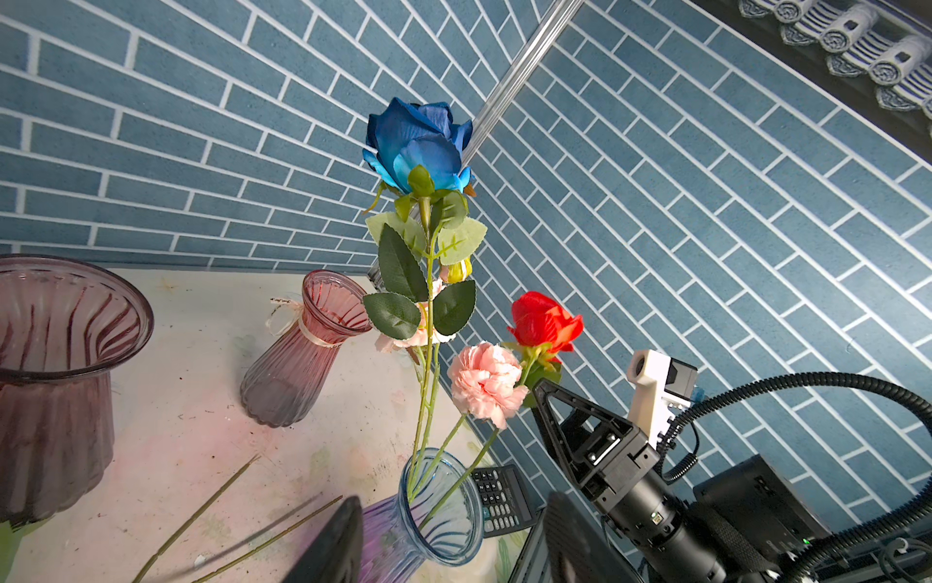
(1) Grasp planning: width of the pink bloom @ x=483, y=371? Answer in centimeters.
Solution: 7.3 centimetres
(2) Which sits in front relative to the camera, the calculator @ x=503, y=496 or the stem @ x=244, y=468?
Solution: the stem
